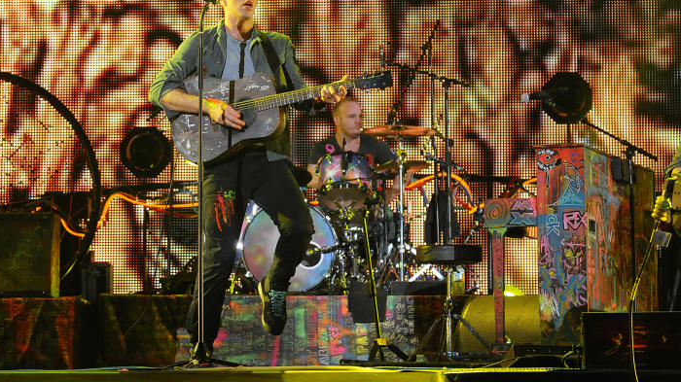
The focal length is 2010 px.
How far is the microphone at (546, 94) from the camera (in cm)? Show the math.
Edges: (521, 100), (566, 92)
Physical span parallel to the image plane ≈ 28.6 cm
Span in pixels = √((566 − 521)² + (100 − 92)²) = 46 px
Distance = focal length × physical span / span in pixels = 2010 × 28.6 / 46 = 1249.7 cm
